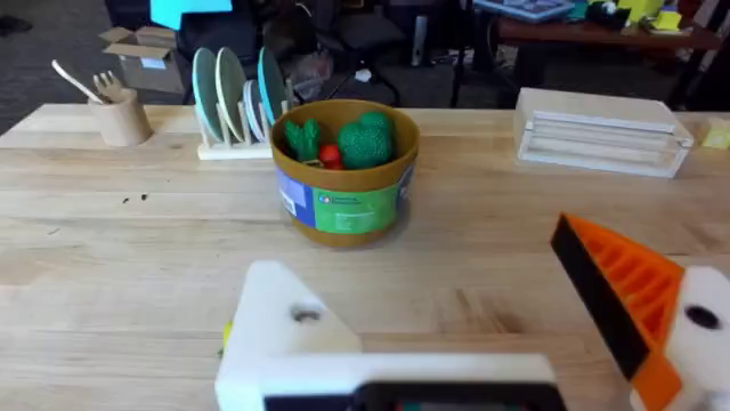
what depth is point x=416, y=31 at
Depth: 309.4 centimeters.
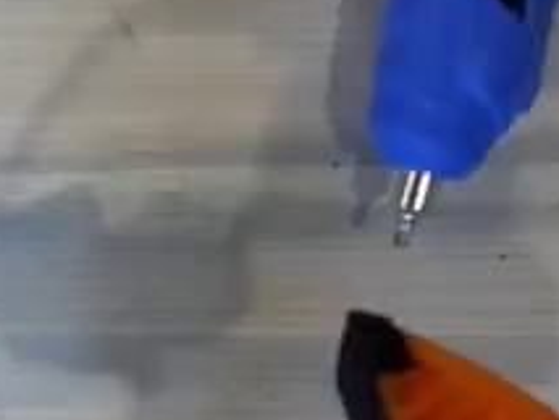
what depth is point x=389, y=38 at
Depth: 28.5 centimeters.
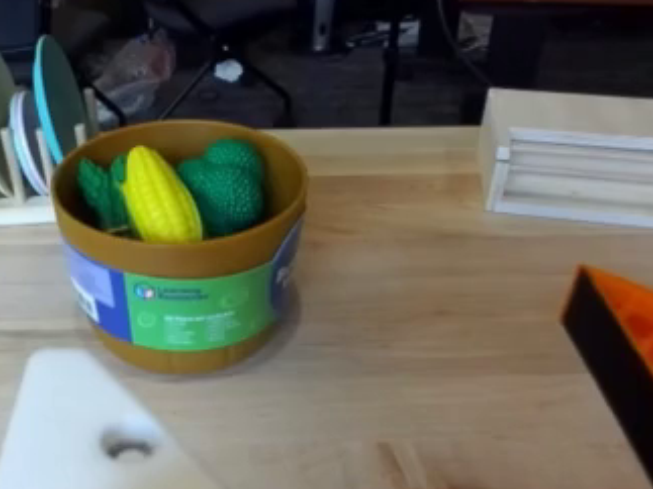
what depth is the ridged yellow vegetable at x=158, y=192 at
Depth: 37.5 centimeters.
